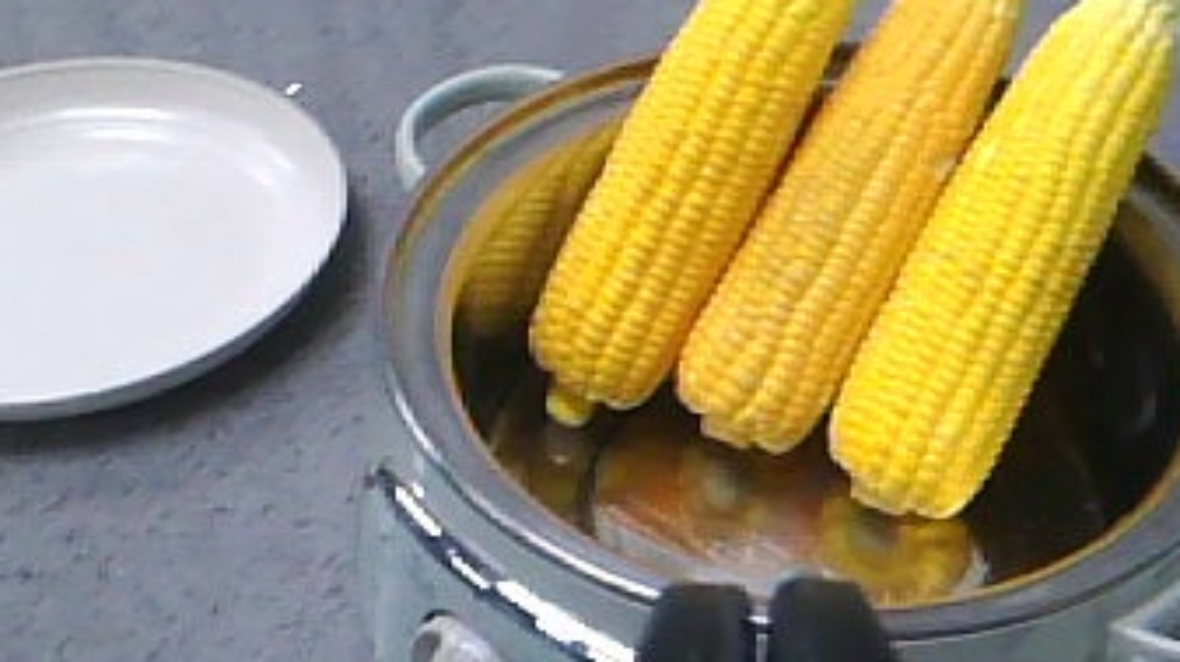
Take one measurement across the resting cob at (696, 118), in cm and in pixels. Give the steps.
True span ~ 4.4 cm
Opposite edges: (645, 90), (778, 162)
Span in the image = sqrt((778 - 645)**2 + (162 - 90)**2) = 151 px
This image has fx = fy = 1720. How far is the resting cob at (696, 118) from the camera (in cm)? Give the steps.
Depth = focal length * true span / span in the image = 1720 * 4.4 / 151 = 50.1 cm
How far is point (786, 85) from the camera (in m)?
0.497
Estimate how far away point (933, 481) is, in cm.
48.8
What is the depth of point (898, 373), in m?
0.490
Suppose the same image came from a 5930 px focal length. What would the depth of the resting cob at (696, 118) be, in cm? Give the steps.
Depth = focal length * true span / span in the image = 5930 * 4.4 / 151 = 172.8 cm
